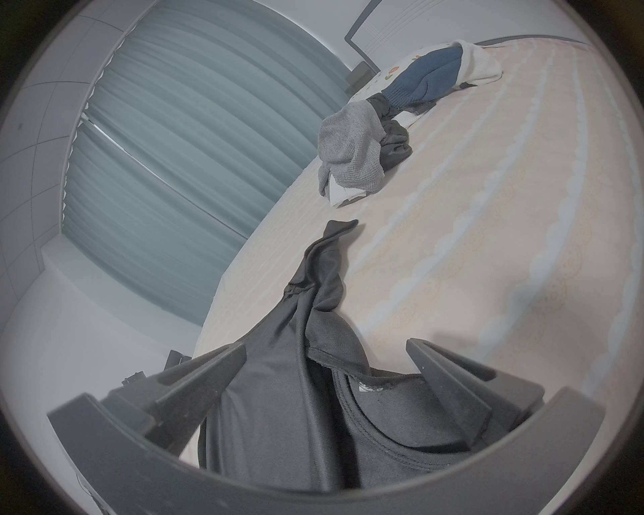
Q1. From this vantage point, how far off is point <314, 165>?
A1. 86.1 cm

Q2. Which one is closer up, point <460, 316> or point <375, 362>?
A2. Point <460, 316>

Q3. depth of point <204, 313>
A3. 194.7 cm

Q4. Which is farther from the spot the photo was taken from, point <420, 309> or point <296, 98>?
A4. Point <296, 98>

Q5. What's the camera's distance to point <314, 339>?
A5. 15.3 cm

